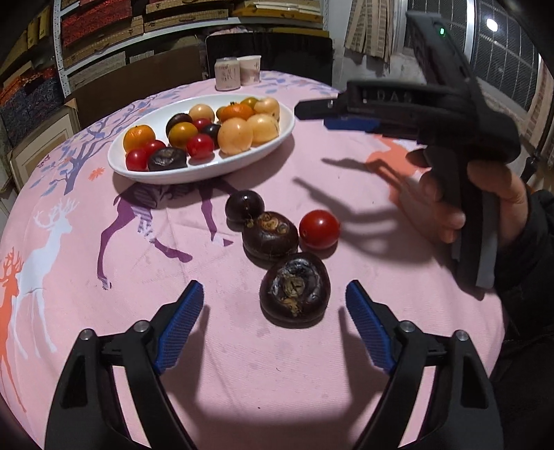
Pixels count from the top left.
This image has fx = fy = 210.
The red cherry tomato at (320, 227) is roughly 3.0 centimeters across.
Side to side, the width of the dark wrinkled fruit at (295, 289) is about 4.2 centimeters.
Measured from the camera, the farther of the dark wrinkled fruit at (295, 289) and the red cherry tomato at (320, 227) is the red cherry tomato.
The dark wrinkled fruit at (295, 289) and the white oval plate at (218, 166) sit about 12.2 centimeters from each other.
